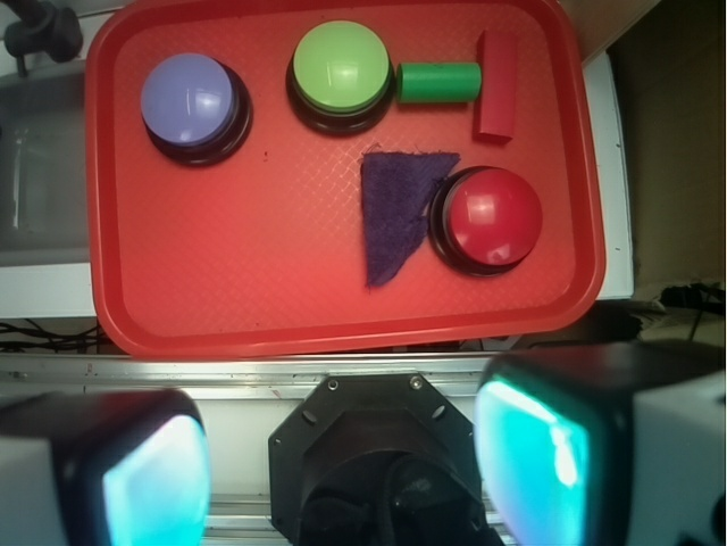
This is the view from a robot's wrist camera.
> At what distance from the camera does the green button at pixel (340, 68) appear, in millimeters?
276
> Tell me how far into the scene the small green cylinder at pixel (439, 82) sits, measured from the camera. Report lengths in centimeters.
28.6
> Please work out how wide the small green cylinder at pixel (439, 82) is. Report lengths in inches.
1.2
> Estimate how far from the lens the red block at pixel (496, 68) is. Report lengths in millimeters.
296
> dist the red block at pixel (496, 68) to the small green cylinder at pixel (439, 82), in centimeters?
5.5
